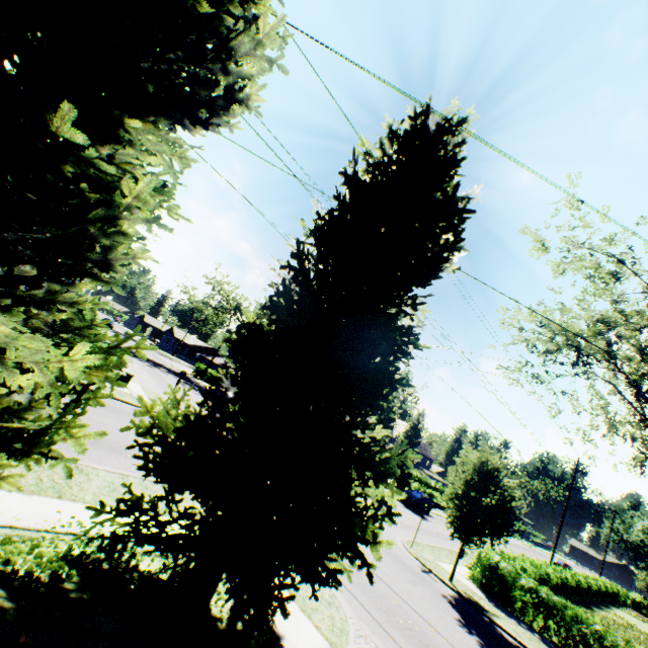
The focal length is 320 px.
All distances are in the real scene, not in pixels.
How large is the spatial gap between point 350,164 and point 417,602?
45.6 ft

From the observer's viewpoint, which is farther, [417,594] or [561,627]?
[561,627]

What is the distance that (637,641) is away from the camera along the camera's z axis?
24219mm

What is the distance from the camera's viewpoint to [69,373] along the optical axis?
3057mm

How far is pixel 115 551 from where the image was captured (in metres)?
4.79

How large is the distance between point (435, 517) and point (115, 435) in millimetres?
35167

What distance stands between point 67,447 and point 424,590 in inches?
536

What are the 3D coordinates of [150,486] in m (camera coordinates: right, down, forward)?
(-5.00, 4.67, 9.32)

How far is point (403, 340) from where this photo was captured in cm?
675

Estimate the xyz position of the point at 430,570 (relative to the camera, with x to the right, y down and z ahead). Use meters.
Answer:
(5.07, 11.70, 15.38)

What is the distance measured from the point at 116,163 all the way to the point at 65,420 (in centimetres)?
362

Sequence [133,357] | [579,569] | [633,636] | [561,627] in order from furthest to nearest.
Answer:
1. [579,569]
2. [133,357]
3. [633,636]
4. [561,627]

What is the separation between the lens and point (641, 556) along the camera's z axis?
60875mm

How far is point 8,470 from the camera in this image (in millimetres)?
6863

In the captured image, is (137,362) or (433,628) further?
(137,362)

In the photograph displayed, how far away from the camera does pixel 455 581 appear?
15445 mm

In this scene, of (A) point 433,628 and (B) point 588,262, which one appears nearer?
(A) point 433,628

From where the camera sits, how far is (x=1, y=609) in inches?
144

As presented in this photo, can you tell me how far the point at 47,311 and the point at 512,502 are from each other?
707 inches

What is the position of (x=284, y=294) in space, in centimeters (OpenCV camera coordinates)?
(-72, -54, 587)

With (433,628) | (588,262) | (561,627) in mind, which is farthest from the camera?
(588,262)

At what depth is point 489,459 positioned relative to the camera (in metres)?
16.5

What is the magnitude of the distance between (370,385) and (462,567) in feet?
62.3
